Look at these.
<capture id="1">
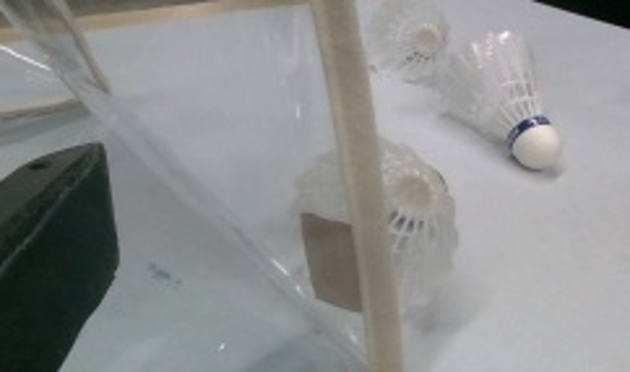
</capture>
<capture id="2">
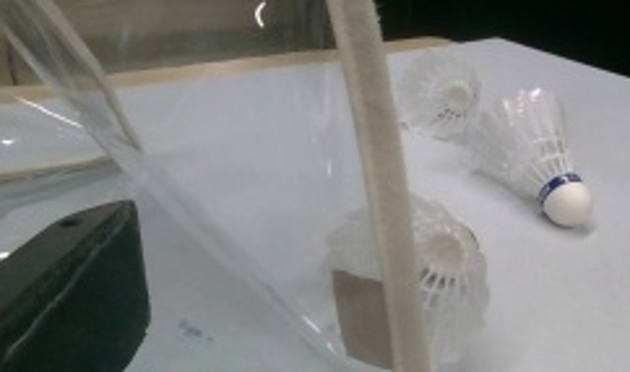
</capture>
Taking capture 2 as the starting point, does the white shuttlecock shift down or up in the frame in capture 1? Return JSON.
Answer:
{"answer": "up"}
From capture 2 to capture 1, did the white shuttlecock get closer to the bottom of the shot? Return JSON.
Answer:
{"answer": "no"}
